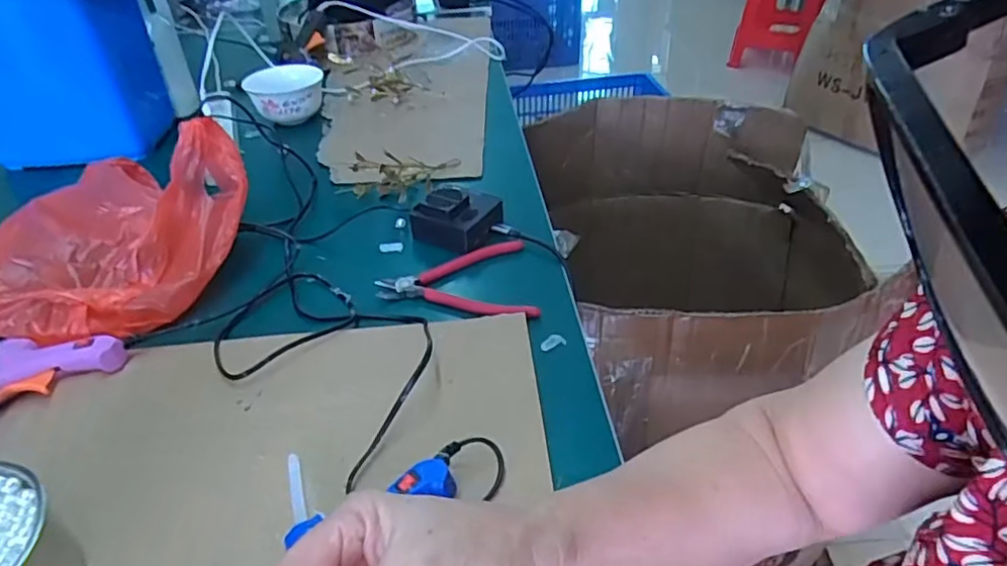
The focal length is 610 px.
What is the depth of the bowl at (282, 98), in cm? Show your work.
Opposite edges: (242, 89), (323, 89)
Physical size across the line of sight ≈ 12.3 cm
Size in the image = 323 - 242 = 81 px
Distance from the camera = focal length · physical size / size in the image = 610 · 12.3 / 81 = 92.6 cm
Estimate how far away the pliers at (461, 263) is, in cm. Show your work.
Opposite edges: (375, 283), (524, 247)
Physical size across the line of sight ≈ 14.5 cm
Size in the image = √((524 - 375)² + (283 - 247)²) = 153 px
Distance from the camera = focal length · physical size / size in the image = 610 · 14.5 / 153 = 57.8 cm
